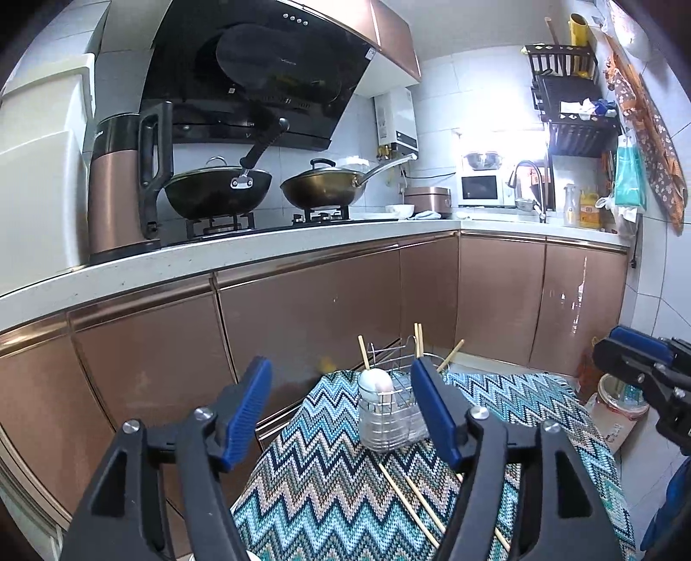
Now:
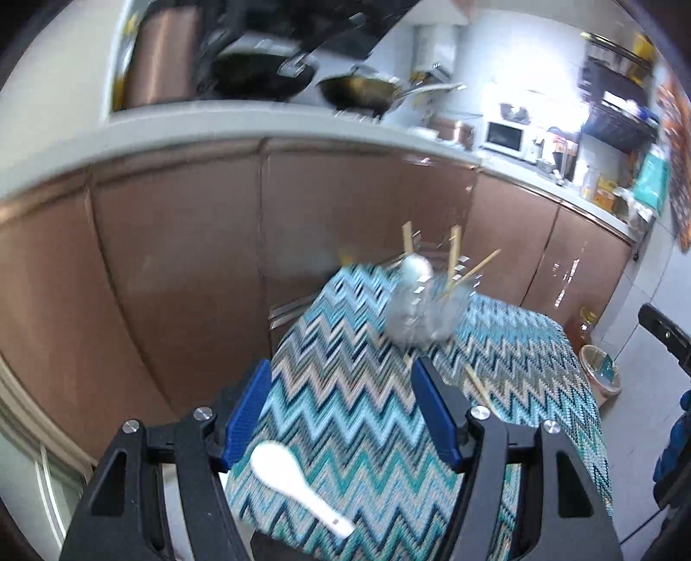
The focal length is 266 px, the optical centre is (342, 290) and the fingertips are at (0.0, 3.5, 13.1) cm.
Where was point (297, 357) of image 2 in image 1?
[272, 474]
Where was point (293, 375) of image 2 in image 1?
[267, 491]
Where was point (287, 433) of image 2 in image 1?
[259, 541]
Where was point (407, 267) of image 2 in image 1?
[366, 384]
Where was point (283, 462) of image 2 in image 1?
out of view
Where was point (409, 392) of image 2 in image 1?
[382, 499]
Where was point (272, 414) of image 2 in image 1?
[247, 525]
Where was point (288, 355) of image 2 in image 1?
[262, 474]
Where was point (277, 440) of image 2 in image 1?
[251, 547]
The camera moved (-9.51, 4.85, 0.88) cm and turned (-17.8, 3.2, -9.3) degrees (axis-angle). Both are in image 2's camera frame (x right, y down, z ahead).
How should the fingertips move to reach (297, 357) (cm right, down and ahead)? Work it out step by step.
In image 1: (272, 474)
Lens distortion: too large to triangulate
Depth: about 37.4 cm
Right of the camera: about -6.5 cm
Down from the camera: about 9.7 cm
Offset = (right, down, depth) - fingertips = (-6.5, 9.7, 37.4) - (0.0, 3.5, 13.1) = (-6.5, 6.2, 24.3) cm
If I closed now, would that point be between the fingertips? no
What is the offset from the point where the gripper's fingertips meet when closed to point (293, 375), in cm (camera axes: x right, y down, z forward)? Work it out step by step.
In image 1: (267, 491)
Lens distortion: too large to triangulate
Depth: about 34.5 cm
Right of the camera: about -6.7 cm
Down from the camera: about 11.5 cm
Offset = (right, down, depth) - fingertips = (-6.7, 11.5, 34.5) - (0.0, 3.5, 13.1) = (-6.7, 8.0, 21.4) cm
If I closed now, would that point be between the fingertips? no
